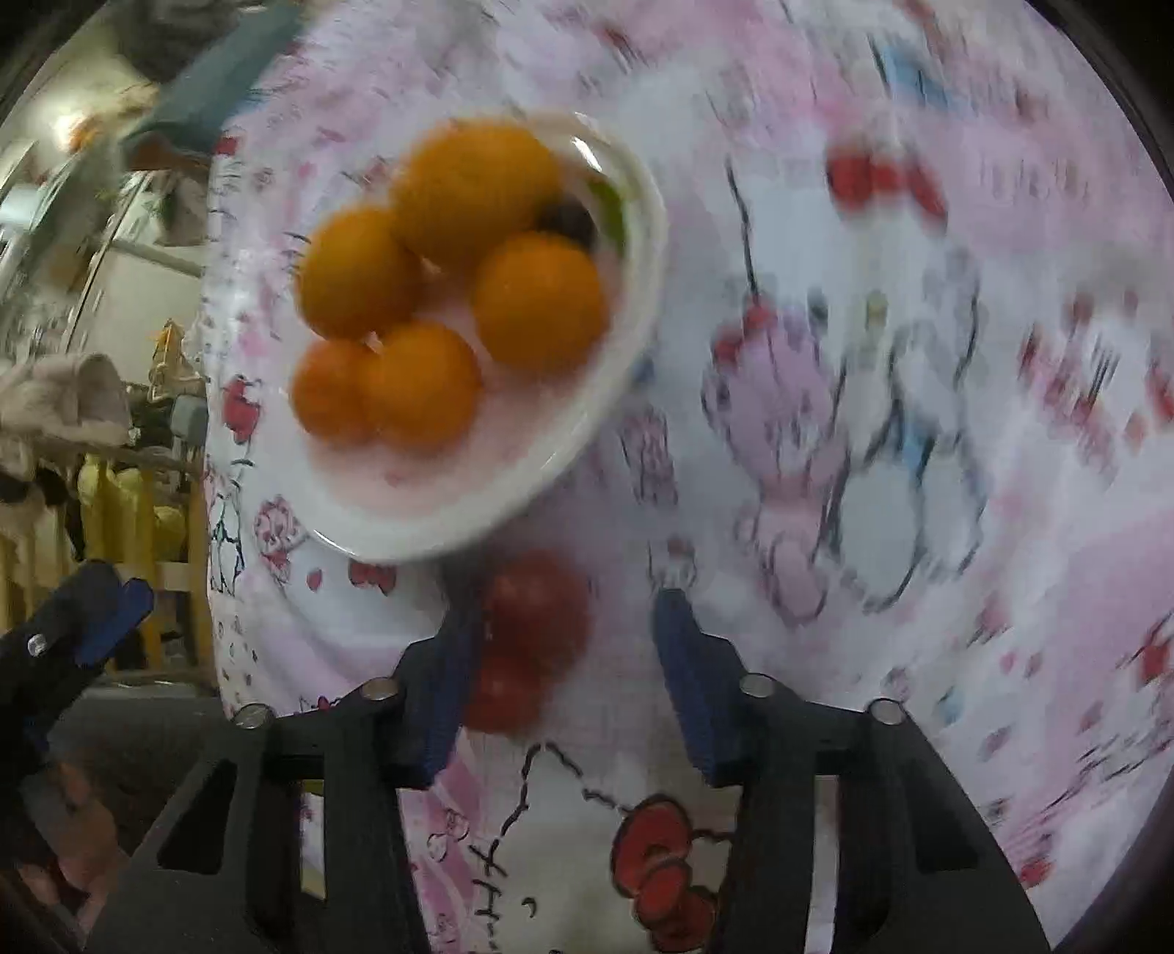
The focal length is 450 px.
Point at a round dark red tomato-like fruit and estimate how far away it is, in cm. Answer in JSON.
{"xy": [536, 601], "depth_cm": 12.2}
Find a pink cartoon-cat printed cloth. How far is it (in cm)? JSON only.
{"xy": [890, 439], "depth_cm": 8.6}
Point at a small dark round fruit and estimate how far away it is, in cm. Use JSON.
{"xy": [569, 216], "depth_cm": 13.3}
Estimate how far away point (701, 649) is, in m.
0.091
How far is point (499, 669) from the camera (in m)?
0.124
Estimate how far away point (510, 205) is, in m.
0.131
